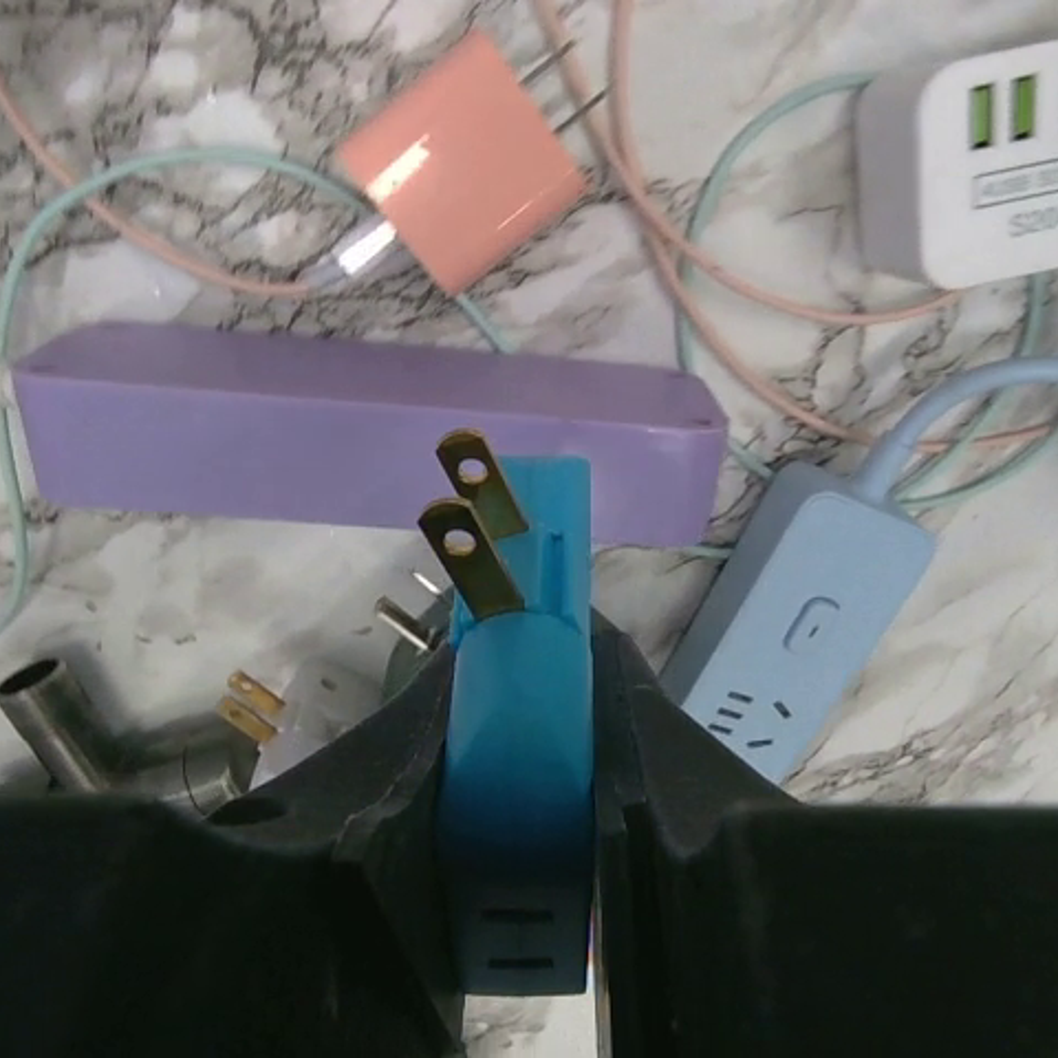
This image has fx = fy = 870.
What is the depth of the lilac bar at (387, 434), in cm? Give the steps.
True size ≈ 15.4 cm
Edges: (20, 409), (721, 457)
Size in the image = √((721 − 20)² + (457 − 409)²) = 703 px
Depth = focal length × true size / size in the image = 870 × 15.4 / 703 = 19.1 cm
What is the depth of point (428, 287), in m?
0.227
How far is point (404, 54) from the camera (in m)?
0.203
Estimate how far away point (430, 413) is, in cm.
18.8
